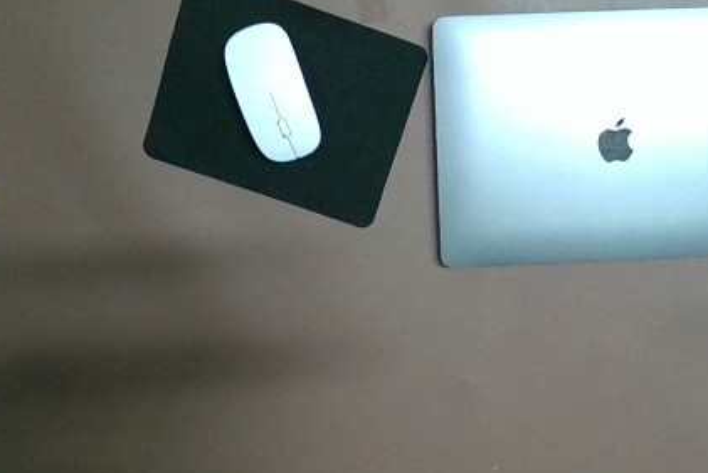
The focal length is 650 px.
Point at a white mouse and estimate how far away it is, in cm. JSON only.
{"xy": [259, 53], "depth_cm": 52.3}
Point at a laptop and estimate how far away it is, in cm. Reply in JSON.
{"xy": [618, 135], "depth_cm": 55.4}
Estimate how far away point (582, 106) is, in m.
0.55
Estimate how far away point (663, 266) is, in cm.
58.4
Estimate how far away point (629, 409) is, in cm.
61.2
